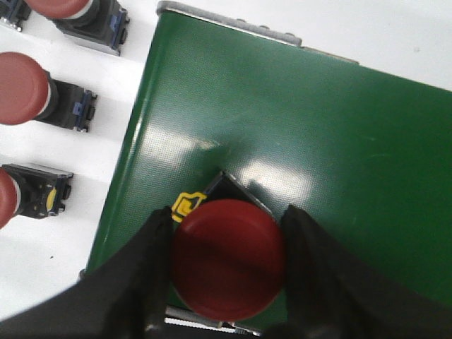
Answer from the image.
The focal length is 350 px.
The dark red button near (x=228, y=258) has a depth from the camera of 11.4 centimeters.
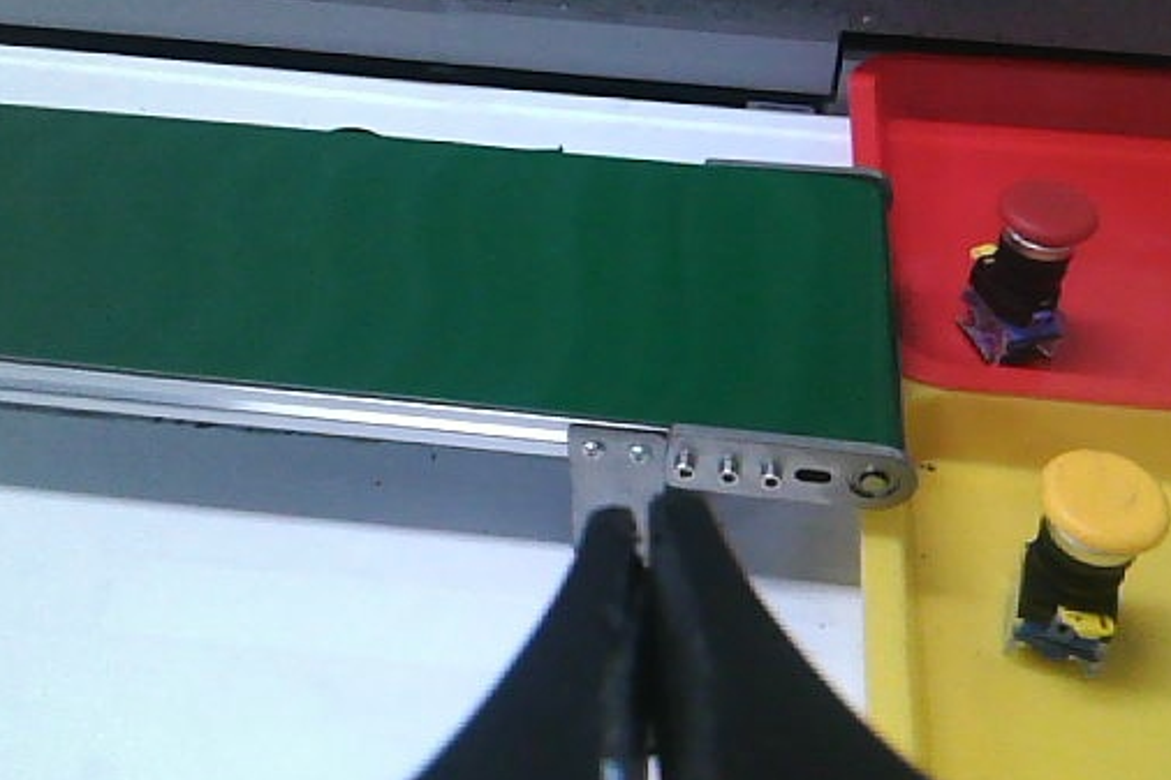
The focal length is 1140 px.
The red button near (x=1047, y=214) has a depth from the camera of 44.6 centimeters.
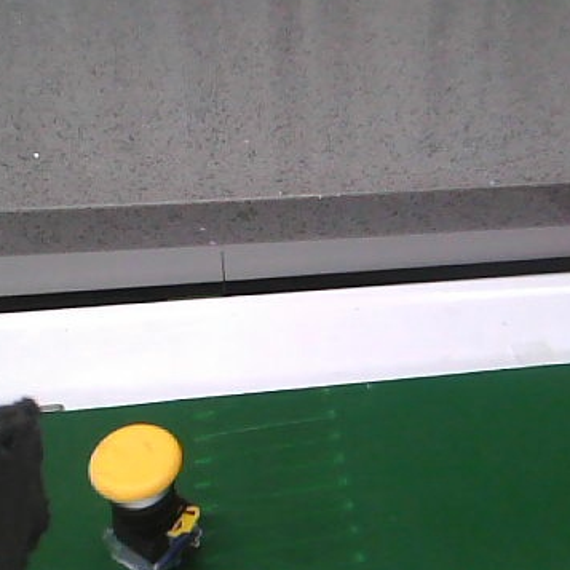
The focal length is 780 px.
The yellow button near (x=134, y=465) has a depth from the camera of 33.3 centimeters.
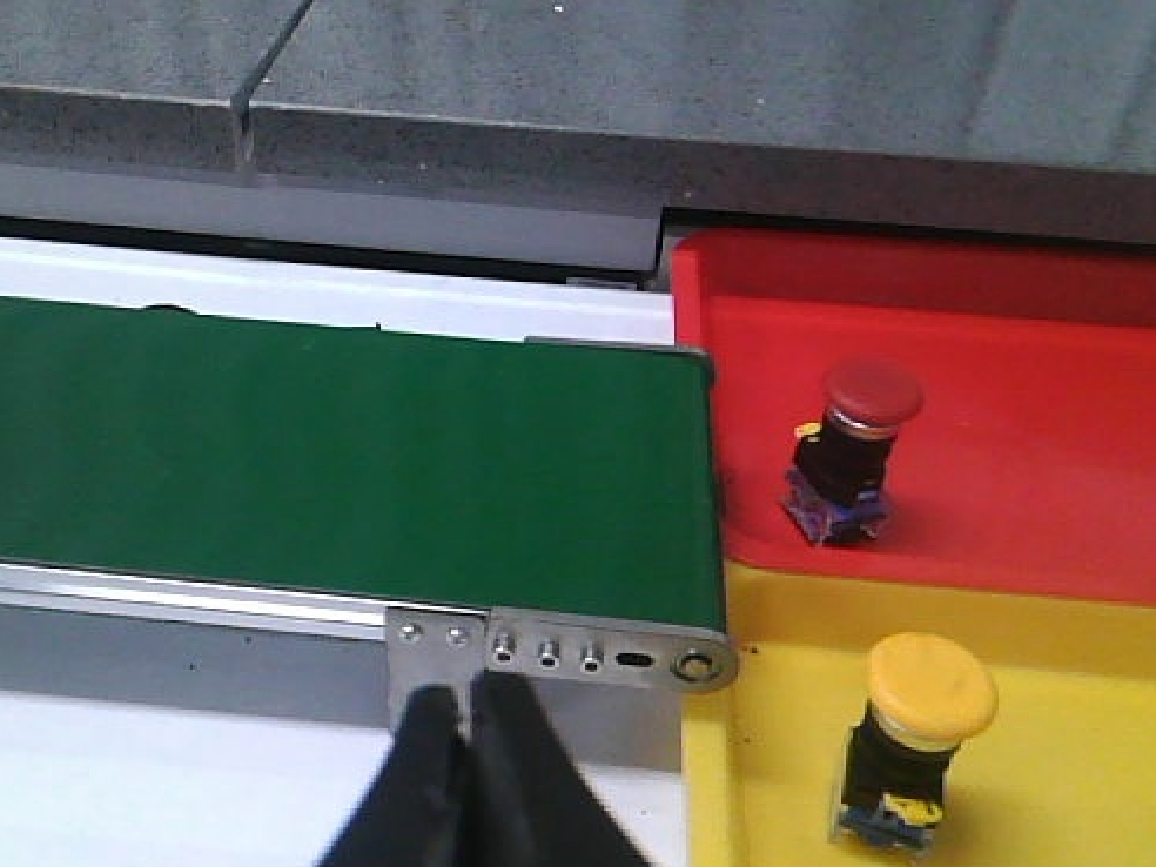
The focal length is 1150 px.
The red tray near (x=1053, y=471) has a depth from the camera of 52.6 centimeters.
